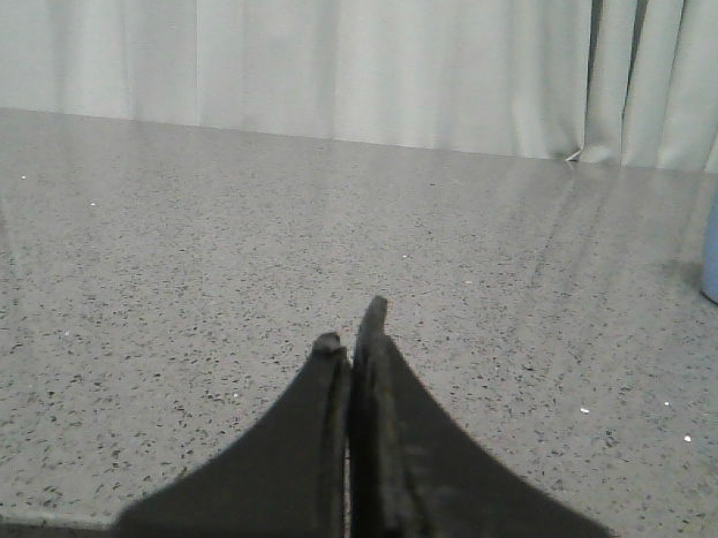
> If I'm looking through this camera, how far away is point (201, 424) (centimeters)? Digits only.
23.5
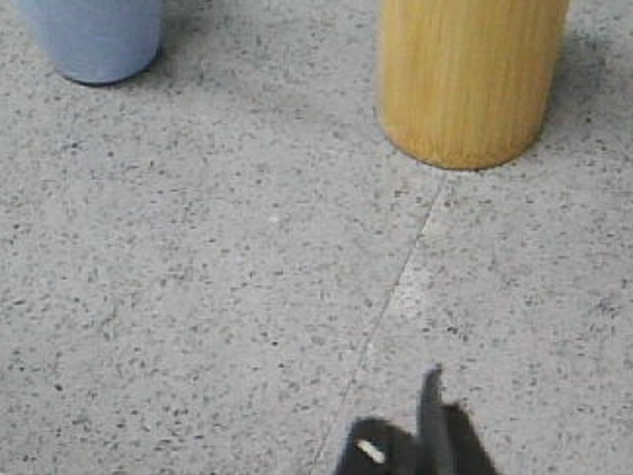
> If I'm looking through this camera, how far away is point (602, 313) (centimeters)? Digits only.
38.1
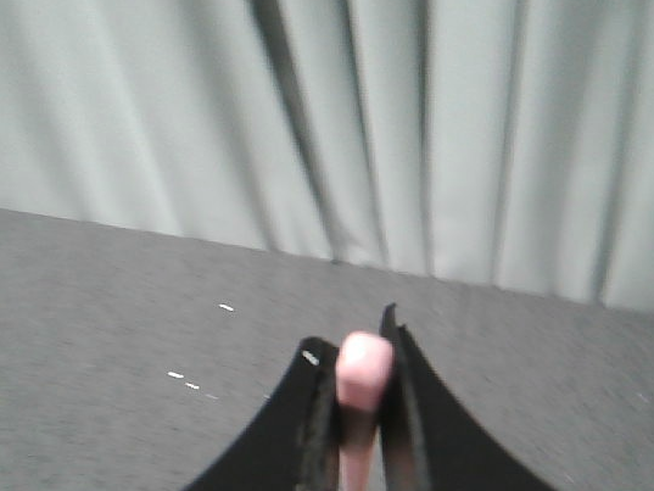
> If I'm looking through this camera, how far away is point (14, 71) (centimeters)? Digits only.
66.8
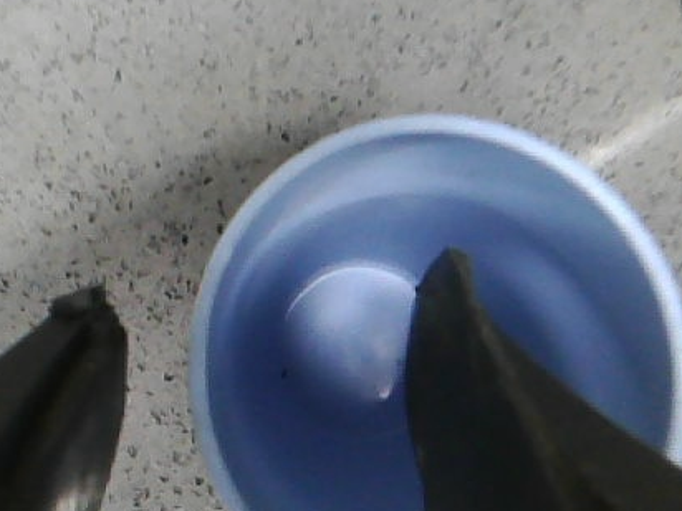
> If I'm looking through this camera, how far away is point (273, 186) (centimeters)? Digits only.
12.8
